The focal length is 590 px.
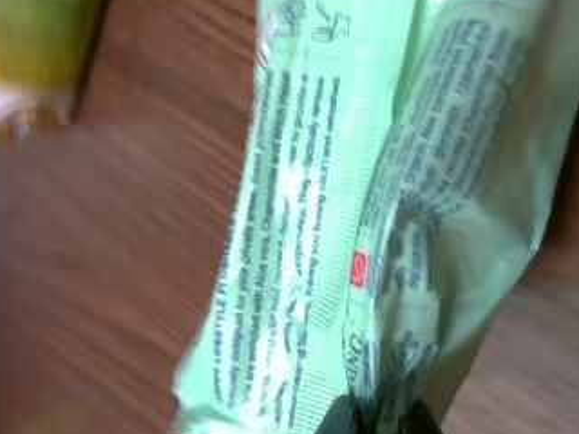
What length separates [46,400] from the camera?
29.6 cm

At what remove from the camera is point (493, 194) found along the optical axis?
8.6cm

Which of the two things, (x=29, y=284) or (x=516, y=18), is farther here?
(x=29, y=284)

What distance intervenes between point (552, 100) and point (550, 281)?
44mm

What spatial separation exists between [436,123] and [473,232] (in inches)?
0.68

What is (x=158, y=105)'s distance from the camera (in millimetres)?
186

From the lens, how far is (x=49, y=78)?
0.20 meters

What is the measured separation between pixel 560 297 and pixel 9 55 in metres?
0.17

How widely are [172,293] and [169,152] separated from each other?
4.9cm

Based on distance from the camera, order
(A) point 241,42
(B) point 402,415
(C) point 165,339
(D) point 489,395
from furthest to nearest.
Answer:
(C) point 165,339, (A) point 241,42, (D) point 489,395, (B) point 402,415

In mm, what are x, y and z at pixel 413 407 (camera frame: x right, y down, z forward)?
(19, 29, 86)

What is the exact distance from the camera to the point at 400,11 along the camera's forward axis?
9.9 cm

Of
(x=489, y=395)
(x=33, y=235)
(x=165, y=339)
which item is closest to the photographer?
(x=489, y=395)

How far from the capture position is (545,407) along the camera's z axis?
122 millimetres

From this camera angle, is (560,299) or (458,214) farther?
(560,299)

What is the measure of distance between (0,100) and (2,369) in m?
0.18

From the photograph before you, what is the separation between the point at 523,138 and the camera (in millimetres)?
86

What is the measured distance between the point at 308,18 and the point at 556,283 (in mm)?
73

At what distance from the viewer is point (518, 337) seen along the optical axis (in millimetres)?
122

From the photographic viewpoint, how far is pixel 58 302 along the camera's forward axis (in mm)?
262

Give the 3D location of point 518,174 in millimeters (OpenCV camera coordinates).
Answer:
(36, -7, 87)

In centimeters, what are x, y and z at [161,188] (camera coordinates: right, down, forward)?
(-3.9, -0.9, 19.5)

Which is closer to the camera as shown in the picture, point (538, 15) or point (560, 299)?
point (538, 15)
